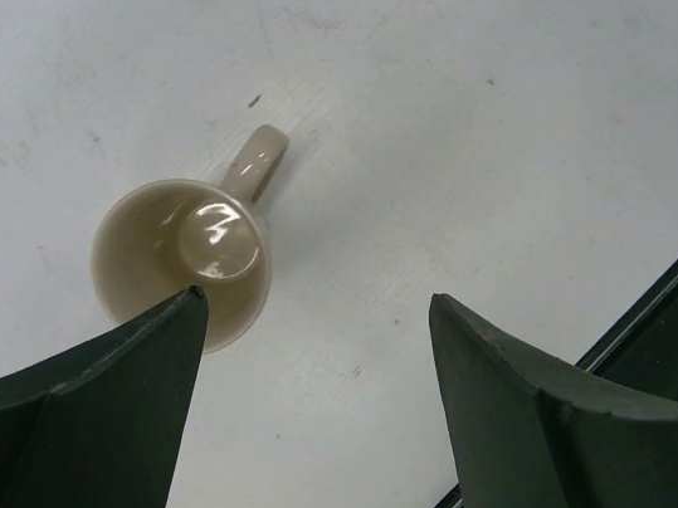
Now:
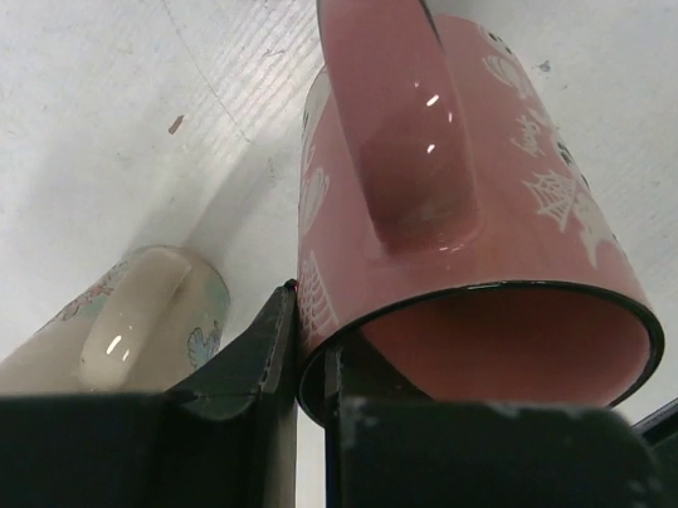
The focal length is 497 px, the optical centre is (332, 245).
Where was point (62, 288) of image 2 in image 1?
hidden
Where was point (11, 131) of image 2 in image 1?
[131, 97]
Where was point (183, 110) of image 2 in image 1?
[261, 91]
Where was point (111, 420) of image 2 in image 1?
on the gripper
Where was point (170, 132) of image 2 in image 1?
[249, 106]
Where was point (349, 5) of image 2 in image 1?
moved
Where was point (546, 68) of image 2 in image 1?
[490, 83]
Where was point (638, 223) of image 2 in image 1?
[555, 189]
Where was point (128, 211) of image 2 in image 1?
[204, 164]
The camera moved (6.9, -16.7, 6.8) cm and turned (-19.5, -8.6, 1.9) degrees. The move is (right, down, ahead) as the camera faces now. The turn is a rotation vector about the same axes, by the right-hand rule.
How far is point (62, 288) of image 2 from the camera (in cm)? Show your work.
Match in image 1: hidden, so can't triangulate
Depth ≈ 30.9 cm
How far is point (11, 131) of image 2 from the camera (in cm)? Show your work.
Match in image 1: (131, 97)
Lens distortion: small
With the camera's turn undone = (131, 97) rotated by (19.5, 8.6, -1.9) degrees = (179, -95)
Shift in y = -95 - 131 = -226 px
Pixels from centre = -95 - 245 = -340 px
Depth = (focal length × move down - pixels from centre × move ahead) / shift = (497 × (-16.7) - (-340) × 6.8) / (-226) = (-8299.9 - (-2312)) / (-226) = -5987.9 / (-226) = 26.5 cm
